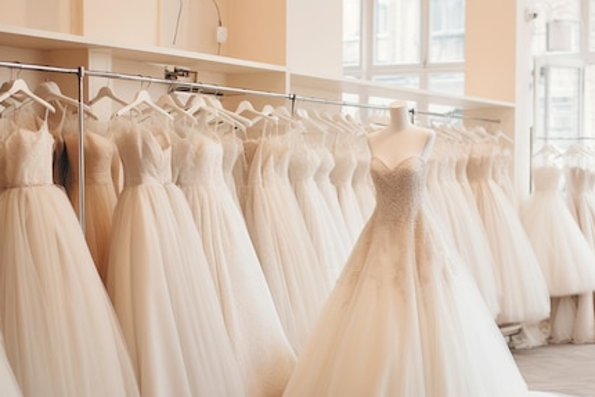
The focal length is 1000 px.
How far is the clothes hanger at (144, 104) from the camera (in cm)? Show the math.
Edge pixels: (115, 113), (173, 118)
True span: about 25.2 cm
Span in pixels = sqrt((173 - 115)^2 + (118 - 113)^2) = 58 px
Depth = focal length * true span / span in pixels = 1000 * 25.2 / 58 = 434.5 cm
